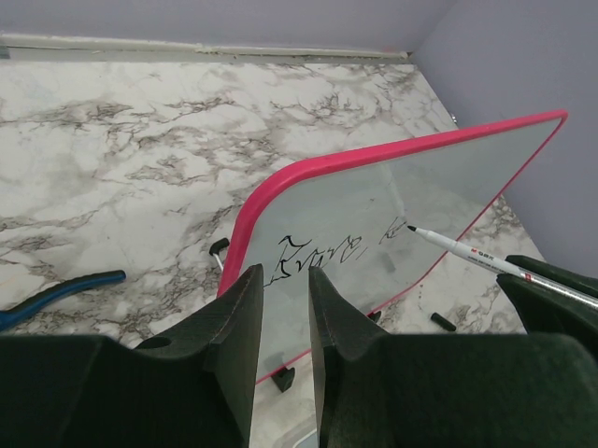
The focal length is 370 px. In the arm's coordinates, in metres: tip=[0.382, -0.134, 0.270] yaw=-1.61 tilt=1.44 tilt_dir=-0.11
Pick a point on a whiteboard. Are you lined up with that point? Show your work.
Whiteboard: at (333, 212)
Going straight down, the gripper lands at: (174, 373)
Offset right in the image ≈ 0.025 m
Offset up in the image ≈ 0.039 m
Image right, in the arm's axes = (cos(yaw), sin(yaw)) = (cos(-1.61), sin(-1.61)) = (-0.039, -0.999)
Image up, in the arm's axes = (-sin(yaw), cos(yaw)) = (0.999, -0.039)
Move = offset right × image right + offset up × image up = 0.025 × (-0.039, -0.999) + 0.039 × (0.999, -0.039) = (0.038, -0.026) m
New position = tip + move = (0.382, -0.134) + (0.038, -0.026) = (0.420, -0.160) m
Distance to move = √(0.038² + (-0.026)²) = 0.046 m
Lined up (within 0.02 m)? 0.046 ≥ 0.02, so no
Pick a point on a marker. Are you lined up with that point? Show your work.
Marker: at (489, 261)
Going straight down, the gripper lands at: (174, 373)
Offset right in the image ≈ 0.157 m
Offset up in the image ≈ 0.047 m
Image right, in the arm's axes = (cos(yaw), sin(yaw)) = (cos(-1.61), sin(-1.61)) = (-0.039, -0.999)
Image up, in the arm's axes = (-sin(yaw), cos(yaw)) = (0.999, -0.039)
Move = offset right × image right + offset up × image up = 0.157 × (-0.039, -0.999) + 0.047 × (0.999, -0.039) = (0.041, -0.159) m
New position = tip + move = (0.382, -0.134) + (0.041, -0.159) = (0.423, -0.293) m
Distance to move = √(0.041² + (-0.159)²) = 0.164 m
Lined up (within 0.02 m)? 0.164 ≥ 0.02, so no
